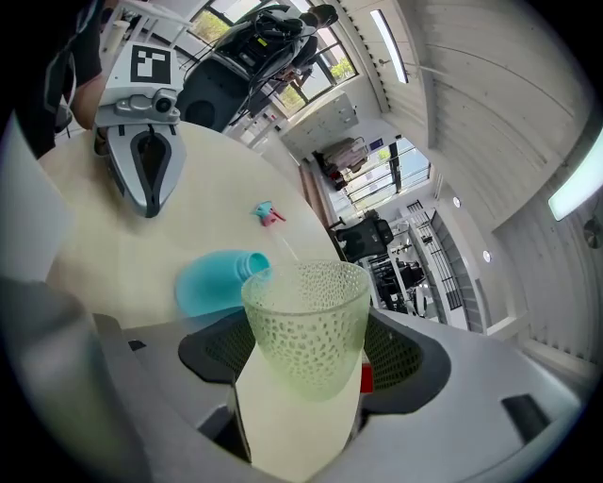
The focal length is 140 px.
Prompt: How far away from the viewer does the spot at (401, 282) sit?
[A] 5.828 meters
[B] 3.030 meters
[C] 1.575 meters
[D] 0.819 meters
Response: C

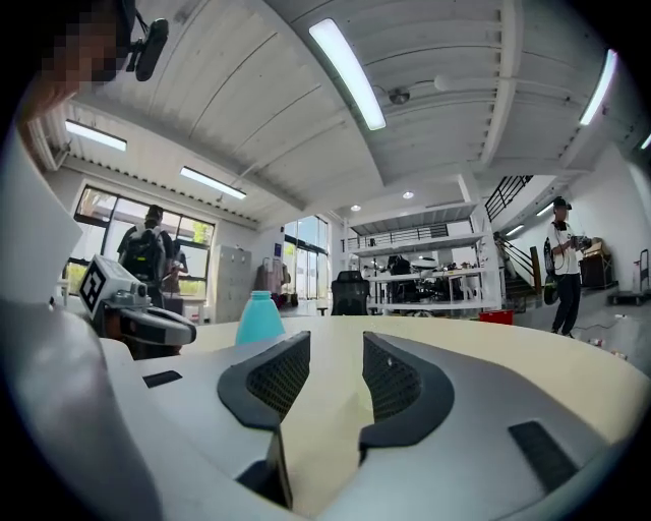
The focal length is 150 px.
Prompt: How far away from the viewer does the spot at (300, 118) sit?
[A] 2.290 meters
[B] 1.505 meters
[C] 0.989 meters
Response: B

